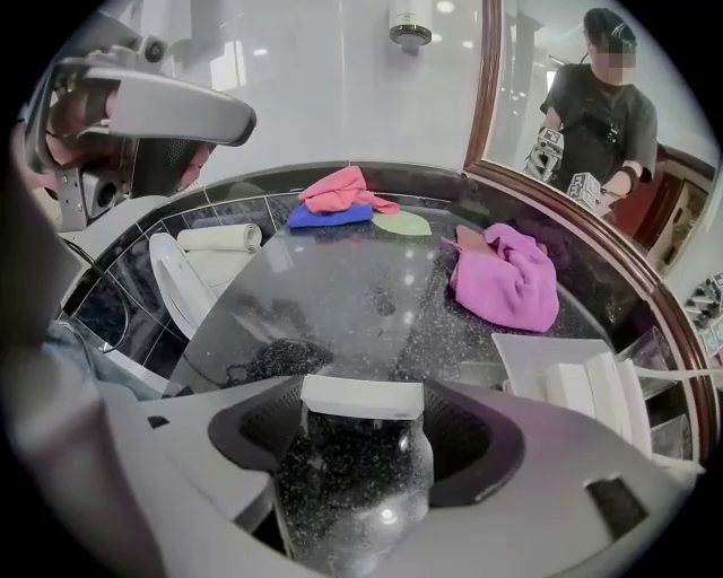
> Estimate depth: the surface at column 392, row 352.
14.6 centimeters.
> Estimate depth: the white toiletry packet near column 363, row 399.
7.8 centimeters.
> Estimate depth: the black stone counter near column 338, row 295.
19.1 centimeters.
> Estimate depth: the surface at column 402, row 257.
23.6 centimeters.
